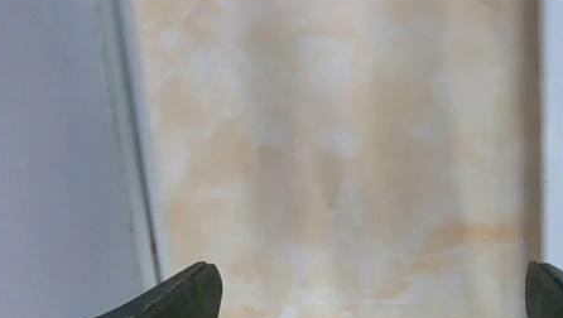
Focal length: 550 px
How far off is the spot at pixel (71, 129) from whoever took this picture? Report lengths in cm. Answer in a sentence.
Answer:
In this image, the depth of the spot at pixel (71, 129) is roughly 28.0 cm.
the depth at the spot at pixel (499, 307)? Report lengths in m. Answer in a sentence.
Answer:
The spot at pixel (499, 307) lies at roughly 0.191 m from the camera.
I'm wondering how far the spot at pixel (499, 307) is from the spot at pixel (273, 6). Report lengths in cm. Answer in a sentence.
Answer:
Measured point to point, the spot at pixel (273, 6) and the spot at pixel (499, 307) are 14.6 cm apart.
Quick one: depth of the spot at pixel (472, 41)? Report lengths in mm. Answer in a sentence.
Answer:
From the viewpoint of this photo, the spot at pixel (472, 41) is 190 mm away.
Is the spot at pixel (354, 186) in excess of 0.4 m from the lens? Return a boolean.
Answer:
False
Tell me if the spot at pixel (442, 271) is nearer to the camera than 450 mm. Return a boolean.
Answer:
True
